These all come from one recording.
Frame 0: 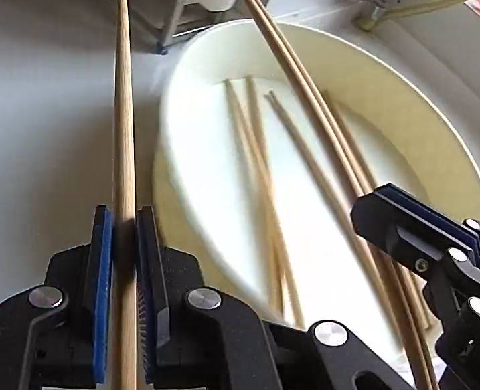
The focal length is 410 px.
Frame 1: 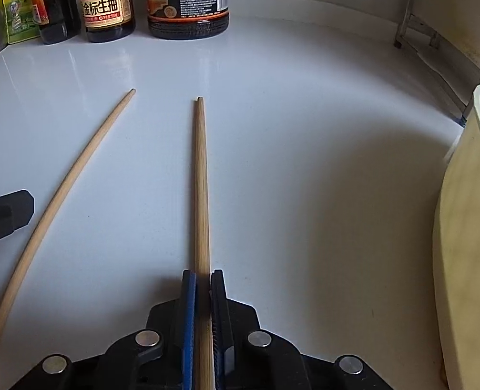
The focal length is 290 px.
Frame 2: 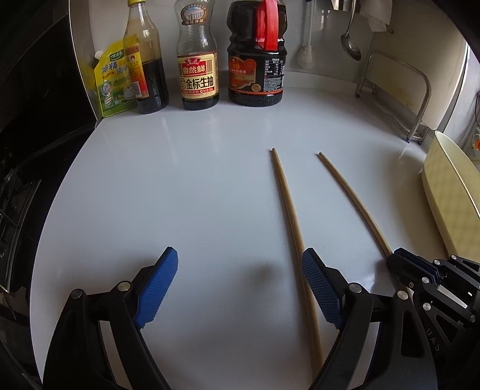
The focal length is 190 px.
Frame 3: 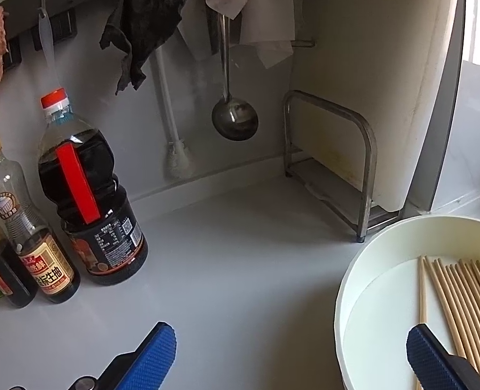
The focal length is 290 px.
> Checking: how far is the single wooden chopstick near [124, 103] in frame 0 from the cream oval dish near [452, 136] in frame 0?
0.314m.
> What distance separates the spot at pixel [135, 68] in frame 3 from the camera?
0.306m.
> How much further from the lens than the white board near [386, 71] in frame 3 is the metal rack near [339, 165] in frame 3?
0.105m.
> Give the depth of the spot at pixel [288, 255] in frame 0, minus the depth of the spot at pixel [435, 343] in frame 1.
0.142m.
